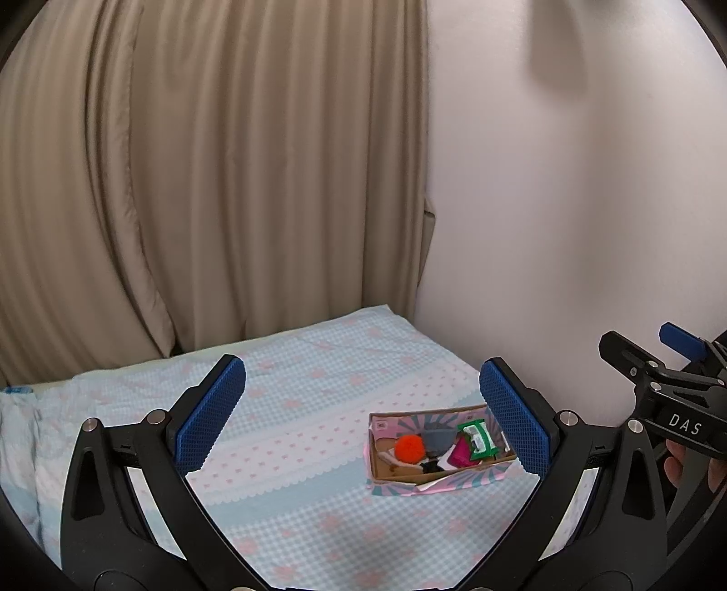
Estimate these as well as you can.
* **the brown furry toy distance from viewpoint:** Not in view
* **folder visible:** No
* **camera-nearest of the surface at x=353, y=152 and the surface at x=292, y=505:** The surface at x=292, y=505
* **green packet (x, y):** x=476, y=439
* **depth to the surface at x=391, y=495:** 0.44 meters
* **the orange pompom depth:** 0.52 meters
